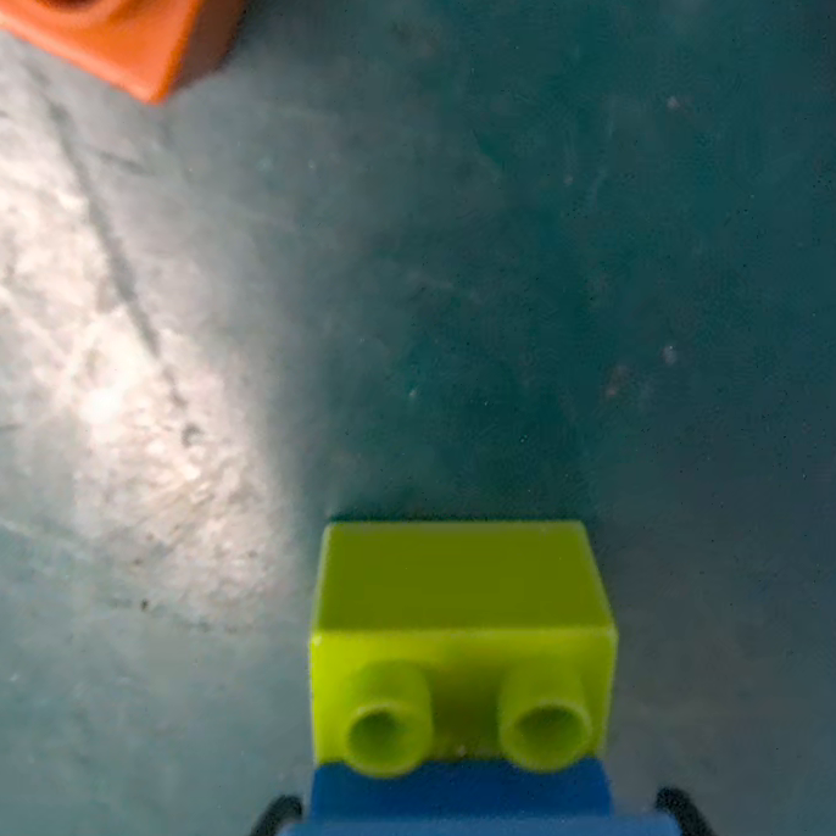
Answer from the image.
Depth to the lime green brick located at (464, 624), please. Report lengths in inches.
It's roughly 3.3 in from the lens.
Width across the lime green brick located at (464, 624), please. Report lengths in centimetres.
roughly 3.1 cm
